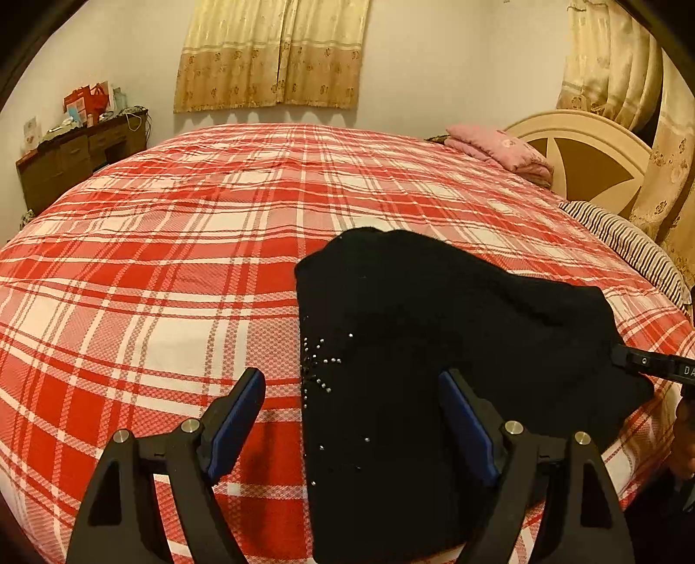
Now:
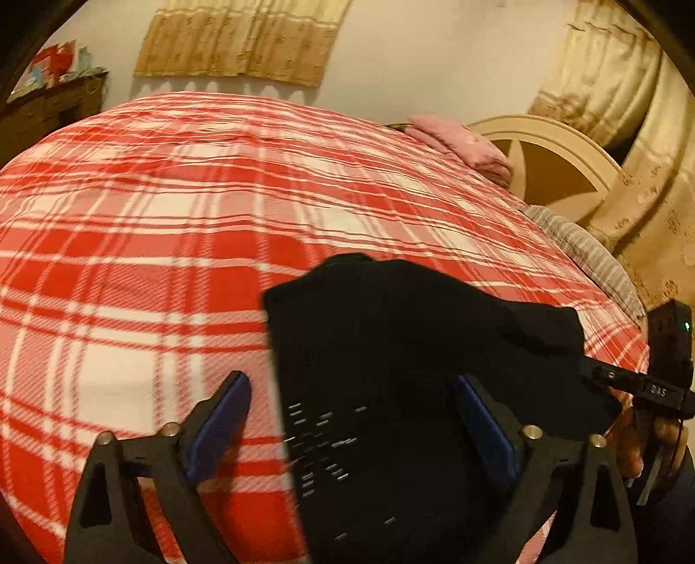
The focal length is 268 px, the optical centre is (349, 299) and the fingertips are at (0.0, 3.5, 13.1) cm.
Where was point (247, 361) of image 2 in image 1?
[282, 325]
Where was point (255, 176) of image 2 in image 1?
[297, 195]
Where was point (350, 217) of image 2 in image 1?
[381, 222]
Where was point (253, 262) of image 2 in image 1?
[295, 259]
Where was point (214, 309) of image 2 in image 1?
[261, 292]
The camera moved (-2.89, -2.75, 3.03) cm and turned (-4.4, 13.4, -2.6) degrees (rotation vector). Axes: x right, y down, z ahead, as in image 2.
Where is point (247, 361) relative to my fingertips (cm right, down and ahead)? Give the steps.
Same point in image 1: (282, 325)
Lens distortion: small
Without the rotation = (282, 325) rotated by (4.4, -13.4, 2.6) degrees = (210, 301)
Disparity in y = 301 - 361 = -60 px
Pixels from centre = 301 - 299 = 2 px
Depth = (focal length * move down - pixels from centre * move ahead) / disparity = (268 * (-2.75) - 2 * 3.03) / (-60) = (-737 - 6.06) / (-60) = -743.06 / (-60) = 12.4 cm
Right of the camera: about -5.1 cm
Down from the camera: about 3.1 cm
Offset = (right, down, depth) - fingertips = (-5.1, 3.1, 12.4) - (0.0, 3.5, 13.1) = (-5.1, -0.4, -0.7) cm
Between the fingers? no
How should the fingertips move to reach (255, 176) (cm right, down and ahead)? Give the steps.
Same point in image 1: (297, 195)
Lens distortion: too large to triangulate
Estimated depth: about 25.1 cm
Right of the camera: about -10.0 cm
Down from the camera: about -13.1 cm
Offset = (right, down, depth) - fingertips = (-10.0, -13.1, 25.1) - (0.0, 3.5, 13.1) = (-10.0, -16.6, 12.0) cm
Between the fingers? no
